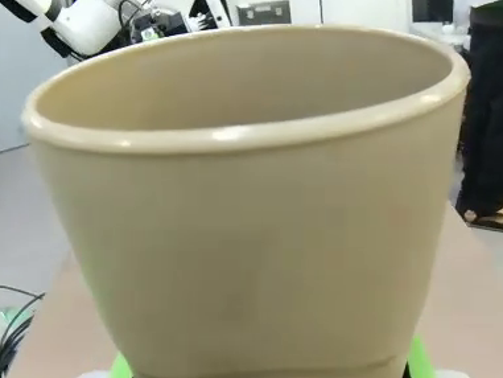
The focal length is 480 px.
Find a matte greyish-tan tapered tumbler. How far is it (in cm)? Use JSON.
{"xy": [255, 239], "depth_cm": 6.2}
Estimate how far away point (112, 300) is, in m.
0.077
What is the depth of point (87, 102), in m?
0.101
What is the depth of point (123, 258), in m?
0.068
